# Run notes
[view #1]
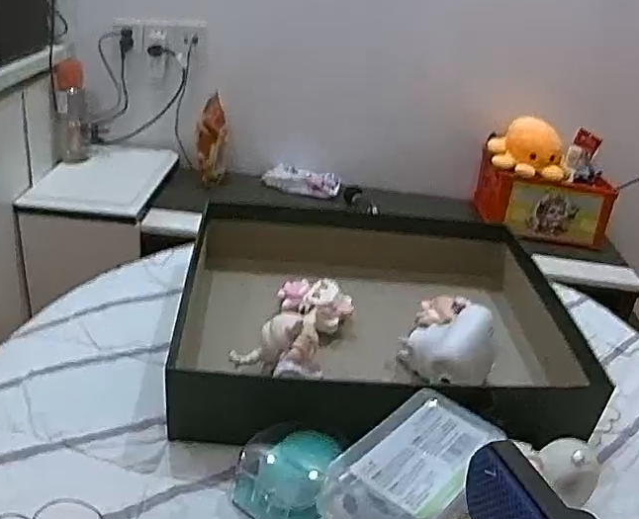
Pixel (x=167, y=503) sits 30.3 cm from the camera.
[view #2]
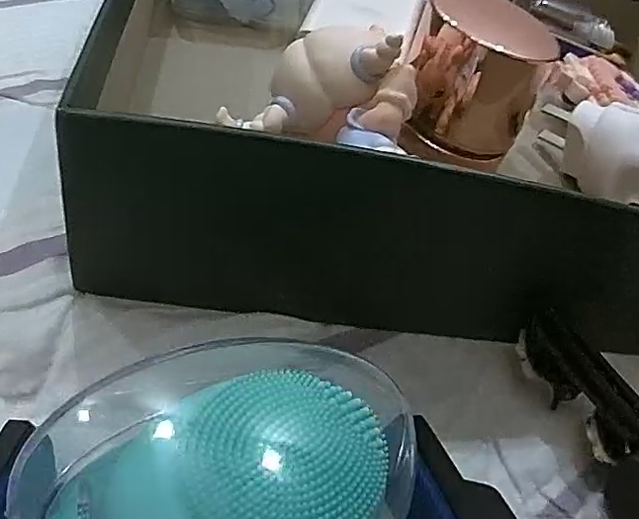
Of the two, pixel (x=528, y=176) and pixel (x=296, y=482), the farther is pixel (x=528, y=176).
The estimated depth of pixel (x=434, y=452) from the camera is 10.3 cm.
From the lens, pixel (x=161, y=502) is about 7.6 cm away.
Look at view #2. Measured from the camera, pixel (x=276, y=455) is 8.5 cm away.
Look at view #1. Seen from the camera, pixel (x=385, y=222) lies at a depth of 54.7 cm.
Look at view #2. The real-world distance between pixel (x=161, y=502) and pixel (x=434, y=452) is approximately 5.0 cm.
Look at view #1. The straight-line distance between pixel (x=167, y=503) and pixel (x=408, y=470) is 13.0 cm.
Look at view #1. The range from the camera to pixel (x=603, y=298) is 134.1 cm.
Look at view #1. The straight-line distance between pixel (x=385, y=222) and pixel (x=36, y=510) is 37.8 cm.
